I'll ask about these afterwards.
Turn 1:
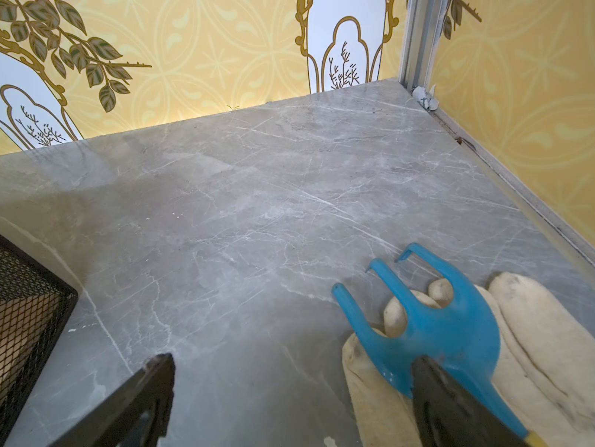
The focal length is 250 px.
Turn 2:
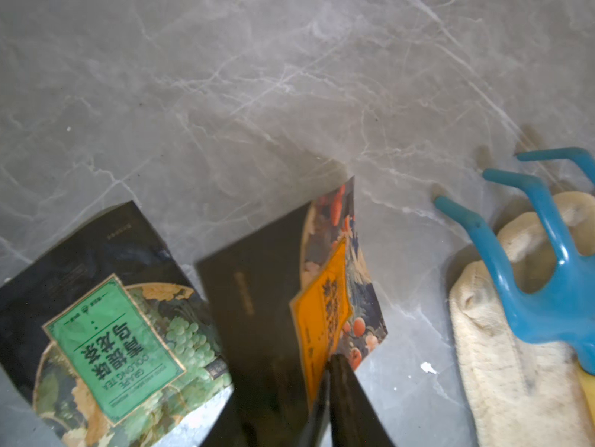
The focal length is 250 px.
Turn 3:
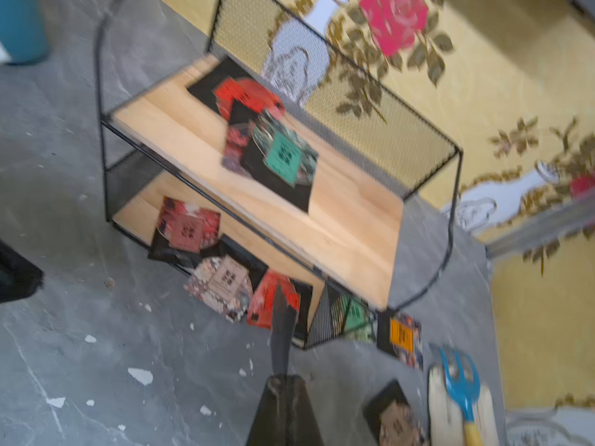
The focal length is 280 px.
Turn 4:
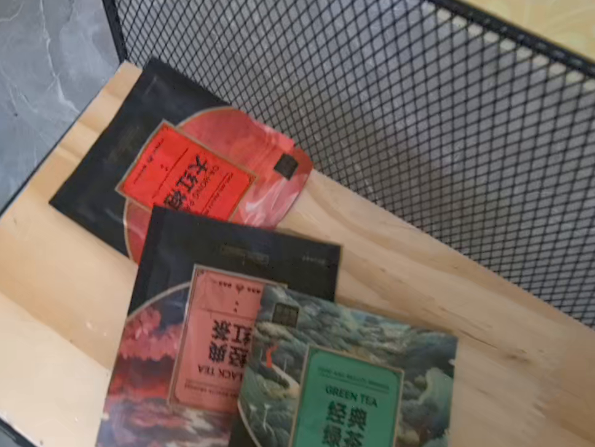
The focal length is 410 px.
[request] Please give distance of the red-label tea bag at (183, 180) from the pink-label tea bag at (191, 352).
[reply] Approximately 6.8 cm
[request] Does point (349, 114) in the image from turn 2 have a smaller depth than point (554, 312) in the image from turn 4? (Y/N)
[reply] Y
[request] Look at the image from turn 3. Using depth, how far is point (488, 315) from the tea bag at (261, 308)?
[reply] Approximately 49.7 cm
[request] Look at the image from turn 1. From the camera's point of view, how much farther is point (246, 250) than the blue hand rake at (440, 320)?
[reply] Approximately 8.2 cm
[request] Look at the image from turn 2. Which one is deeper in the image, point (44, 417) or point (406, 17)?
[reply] Point (406, 17)
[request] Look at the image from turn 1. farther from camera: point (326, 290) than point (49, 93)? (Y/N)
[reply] N
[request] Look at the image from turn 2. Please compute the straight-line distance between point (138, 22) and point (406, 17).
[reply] Approximately 12.9 cm
